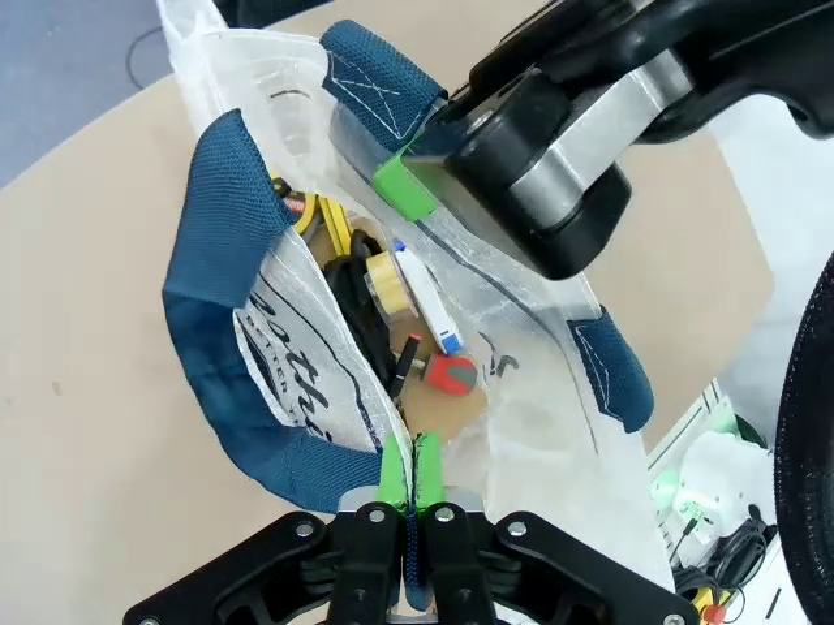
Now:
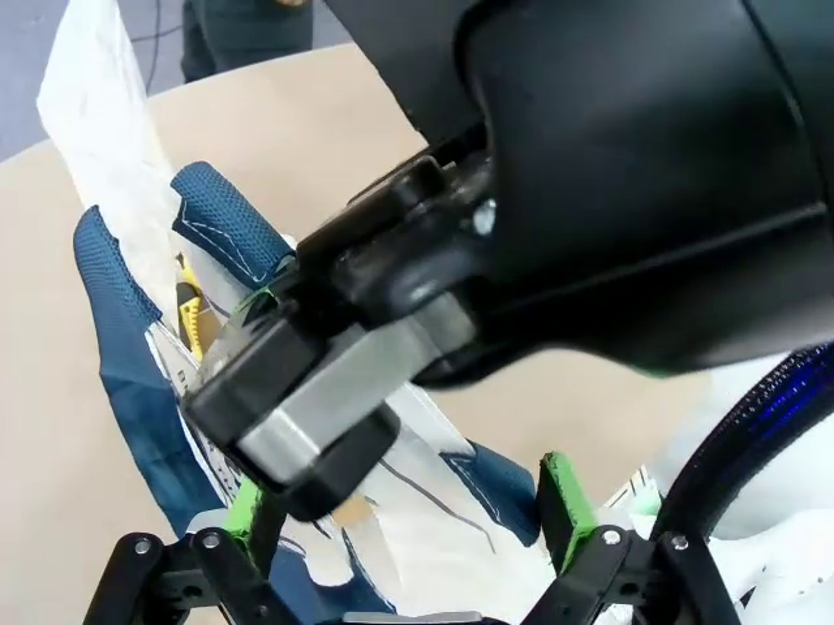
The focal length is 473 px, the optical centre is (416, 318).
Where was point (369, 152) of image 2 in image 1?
hidden
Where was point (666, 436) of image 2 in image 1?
[736, 347]
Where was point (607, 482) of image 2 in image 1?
[682, 395]
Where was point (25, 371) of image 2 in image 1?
[98, 341]
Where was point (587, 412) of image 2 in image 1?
[655, 323]
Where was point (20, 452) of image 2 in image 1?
[100, 419]
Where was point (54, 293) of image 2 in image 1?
[119, 262]
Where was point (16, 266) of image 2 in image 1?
[78, 244]
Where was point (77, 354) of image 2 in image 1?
[149, 316]
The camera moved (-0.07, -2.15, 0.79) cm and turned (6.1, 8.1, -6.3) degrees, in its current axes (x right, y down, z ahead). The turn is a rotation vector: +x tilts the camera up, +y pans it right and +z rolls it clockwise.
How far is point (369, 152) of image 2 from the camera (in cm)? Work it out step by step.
Same point in image 1: hidden, so can't triangulate
Depth ≈ 42.2 cm
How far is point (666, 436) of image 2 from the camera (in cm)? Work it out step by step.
Same point in image 1: (736, 347)
Lens distortion: too large to triangulate
Depth ≈ 57.6 cm
